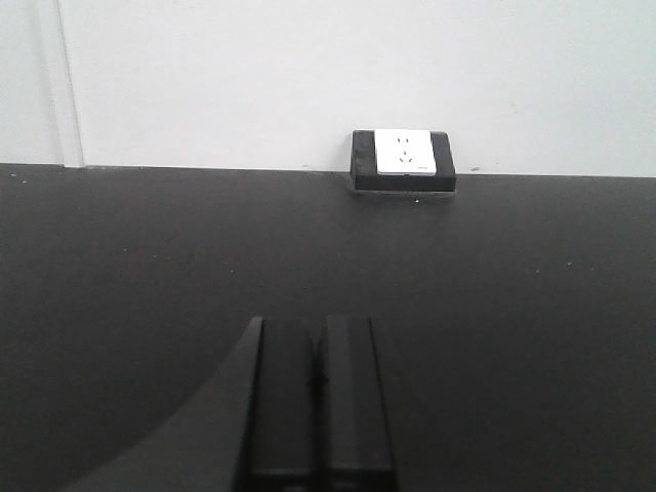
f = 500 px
- Of the spot at x=90, y=321 and the spot at x=515, y=44, which lies nearer to the camera?
- The spot at x=90, y=321.
- depth from camera for the spot at x=290, y=342
A rough figure will do.
- 4 in.
- What's the camera's distance to the spot at x=24, y=457? A rough figure will do.
- 12 in.
